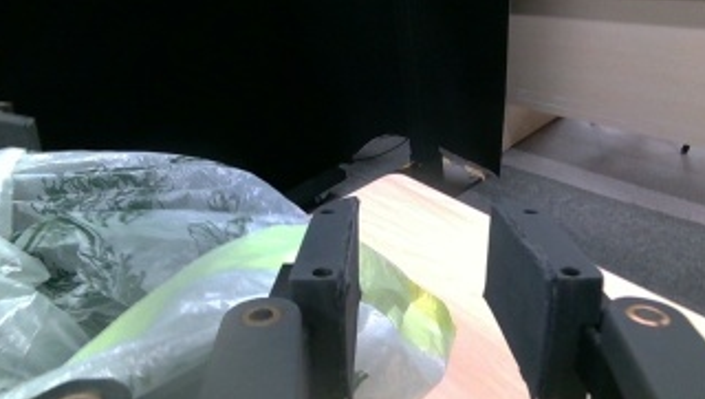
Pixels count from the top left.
* **the point at <89, 31> vs the point at <340, 113> farther:** point at <340, 113>
* **distance camera to the point at <399, 67> (metres):** 1.73
* **distance the point at <525, 40> to the point at <701, 151> (metres):** 0.83
* **the point at <701, 151> depth estimate (metres):** 1.75
* **3D dist the point at <399, 67> to the point at <340, 113> (metres):** 0.27
* **the point at <644, 98> z distance from camera (metres):** 1.41
* **further back: the point at <525, 40> or the point at <461, 314>:** point at <525, 40>
